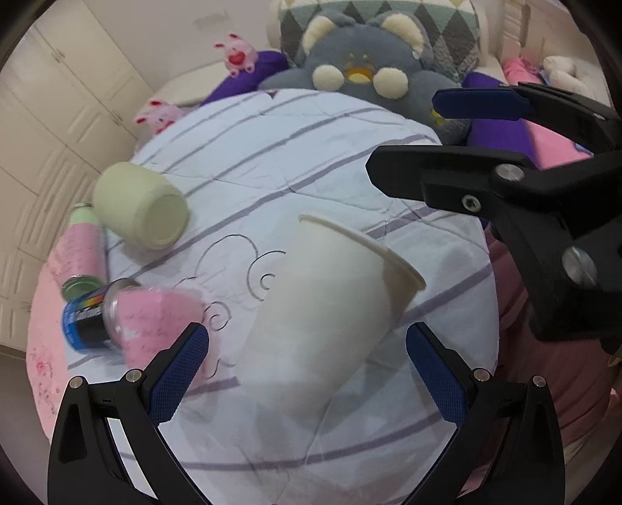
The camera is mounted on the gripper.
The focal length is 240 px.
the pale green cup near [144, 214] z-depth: 6.4 in.
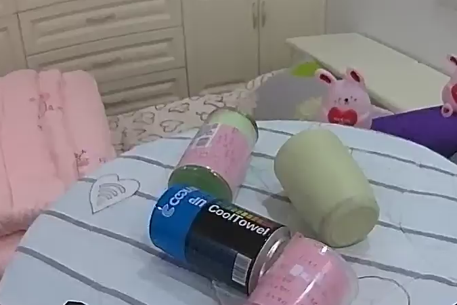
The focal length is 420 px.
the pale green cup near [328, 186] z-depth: 14.6 in.
